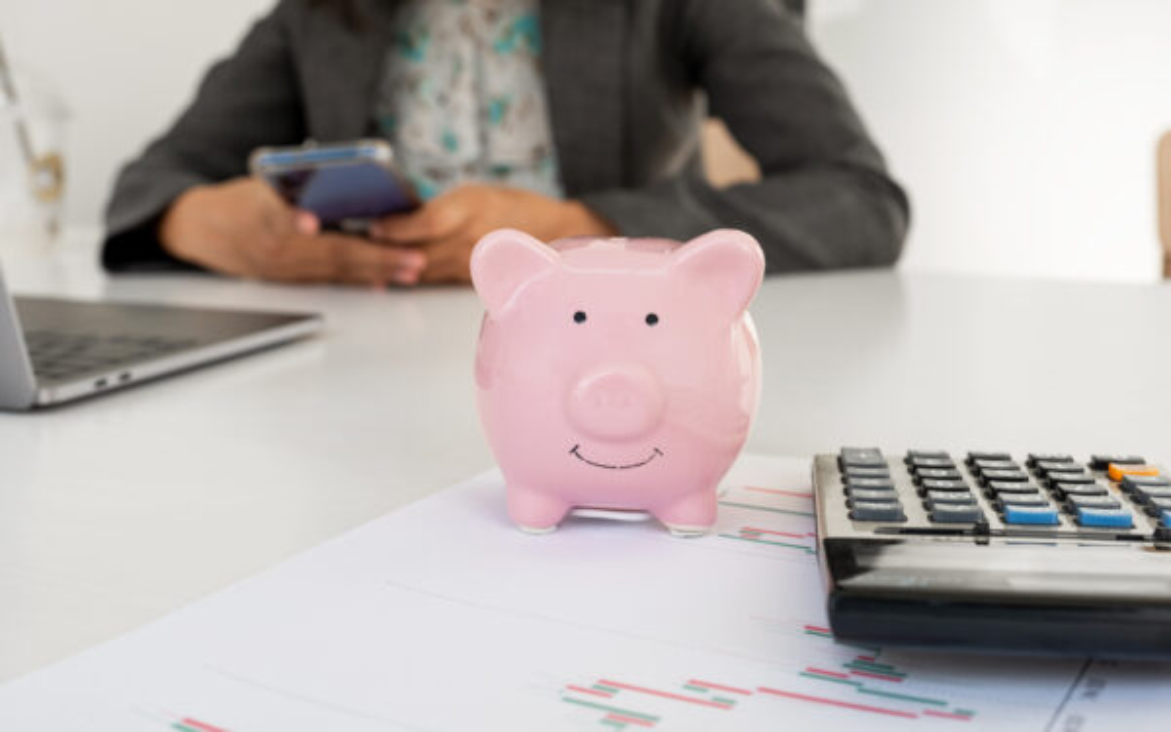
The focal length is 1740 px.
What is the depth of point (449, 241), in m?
1.120
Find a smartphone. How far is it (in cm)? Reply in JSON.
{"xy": [338, 180], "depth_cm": 108.6}
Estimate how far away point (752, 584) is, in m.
0.610
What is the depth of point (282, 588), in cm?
60.6
